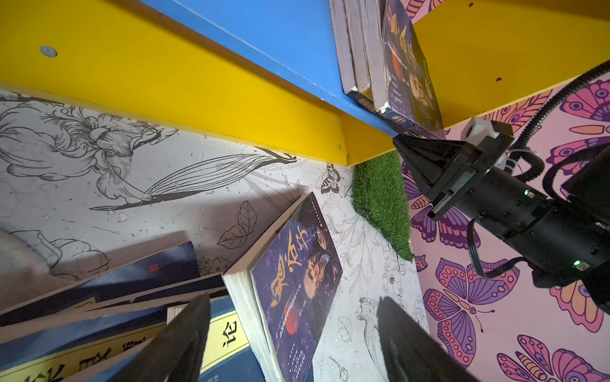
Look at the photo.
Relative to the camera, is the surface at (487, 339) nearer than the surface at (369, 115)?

No

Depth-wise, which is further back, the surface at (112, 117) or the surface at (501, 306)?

surface at (501, 306)

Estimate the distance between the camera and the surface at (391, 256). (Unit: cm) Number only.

53.8

